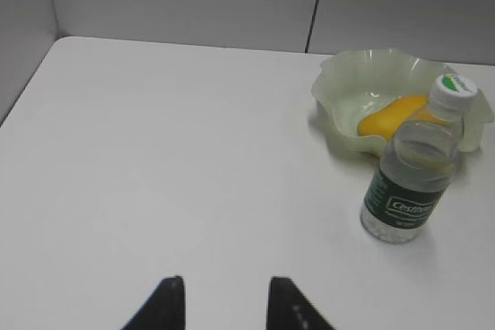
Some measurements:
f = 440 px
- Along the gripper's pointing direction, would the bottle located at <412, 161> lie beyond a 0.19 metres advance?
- yes
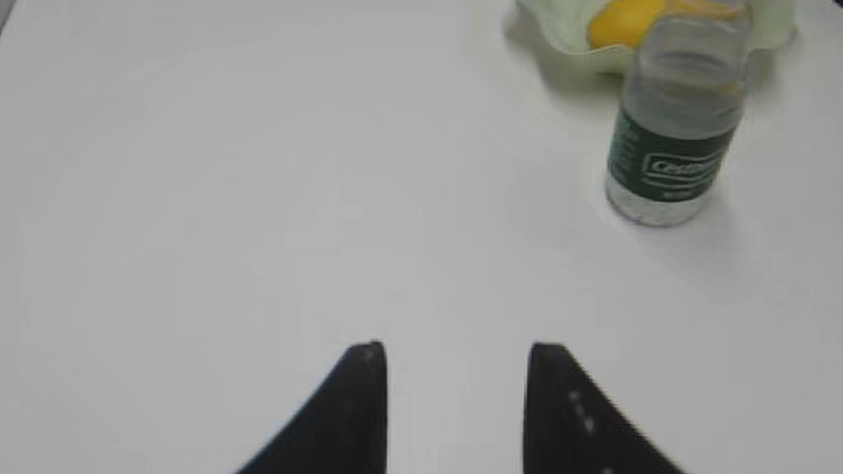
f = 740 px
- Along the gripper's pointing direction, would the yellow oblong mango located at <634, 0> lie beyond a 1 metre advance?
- no
